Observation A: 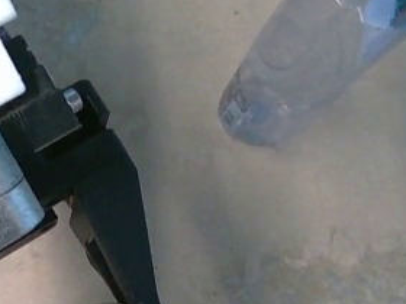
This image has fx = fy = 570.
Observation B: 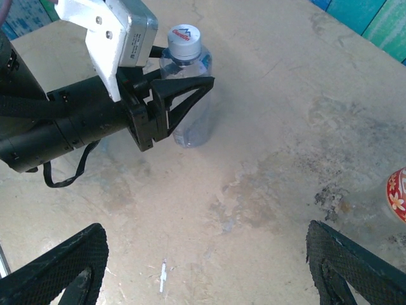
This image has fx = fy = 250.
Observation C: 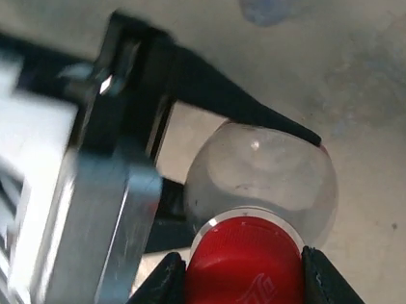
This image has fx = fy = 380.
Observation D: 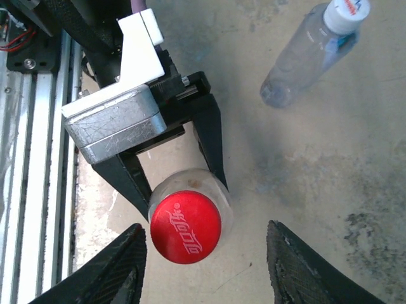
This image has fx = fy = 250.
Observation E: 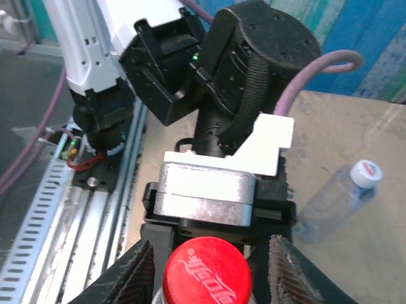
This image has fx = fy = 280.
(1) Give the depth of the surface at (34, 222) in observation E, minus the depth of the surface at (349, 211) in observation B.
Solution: 7.3 centimetres
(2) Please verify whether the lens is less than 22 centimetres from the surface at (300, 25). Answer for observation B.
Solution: nope
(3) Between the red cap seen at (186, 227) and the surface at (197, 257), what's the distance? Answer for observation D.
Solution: 1.4 centimetres
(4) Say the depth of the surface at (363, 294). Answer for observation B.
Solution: 6.2 centimetres
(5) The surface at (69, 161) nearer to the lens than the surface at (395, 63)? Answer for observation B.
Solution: yep
